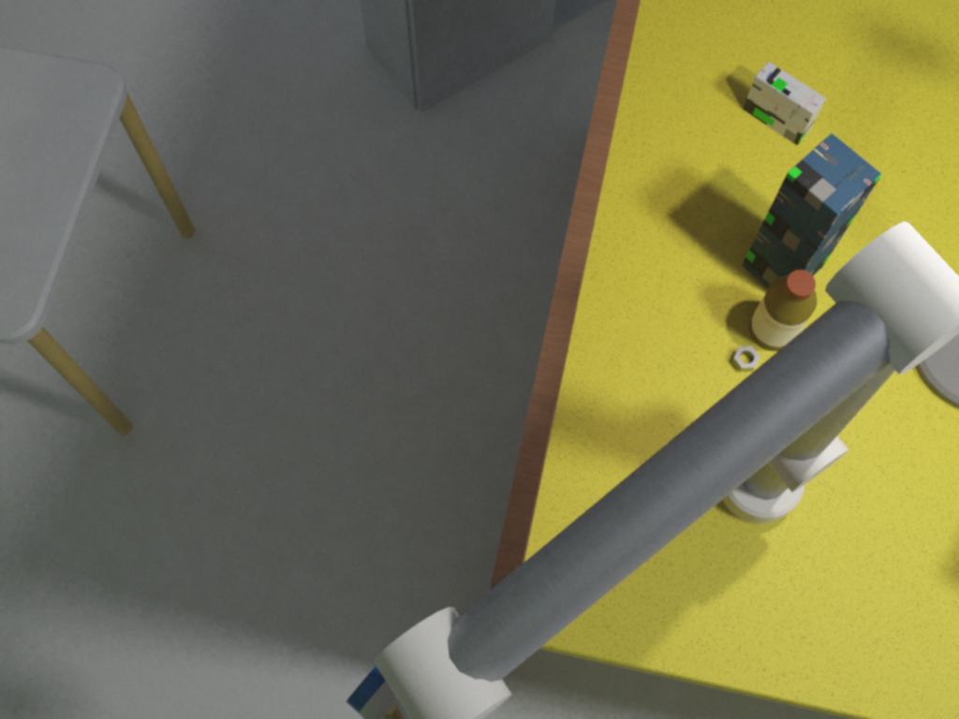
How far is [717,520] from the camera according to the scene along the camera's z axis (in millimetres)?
1222

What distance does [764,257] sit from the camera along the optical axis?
4.200 ft

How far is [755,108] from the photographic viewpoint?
4.569 feet

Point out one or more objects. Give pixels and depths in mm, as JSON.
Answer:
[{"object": "box", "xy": [811, 212], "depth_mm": 1149}, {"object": "nut", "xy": [750, 354], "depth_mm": 1284}]

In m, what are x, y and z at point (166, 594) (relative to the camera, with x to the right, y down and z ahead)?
(-0.502, 0.377, 1.806)

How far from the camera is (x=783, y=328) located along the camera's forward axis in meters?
1.23

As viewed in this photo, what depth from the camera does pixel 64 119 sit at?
62.70 inches

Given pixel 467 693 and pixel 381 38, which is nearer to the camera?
pixel 467 693

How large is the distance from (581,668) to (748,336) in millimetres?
706

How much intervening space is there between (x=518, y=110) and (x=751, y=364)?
1.02 metres

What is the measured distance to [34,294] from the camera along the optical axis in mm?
1493

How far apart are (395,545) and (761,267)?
2.681ft

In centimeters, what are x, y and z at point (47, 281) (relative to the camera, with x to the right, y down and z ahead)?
(-57.5, -10.4, 150.1)

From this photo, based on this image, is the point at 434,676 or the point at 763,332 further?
the point at 763,332

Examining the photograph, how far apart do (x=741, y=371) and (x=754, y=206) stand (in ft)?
0.71

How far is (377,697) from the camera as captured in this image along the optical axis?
97.1cm

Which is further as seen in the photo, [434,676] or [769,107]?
[769,107]

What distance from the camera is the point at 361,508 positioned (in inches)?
73.12
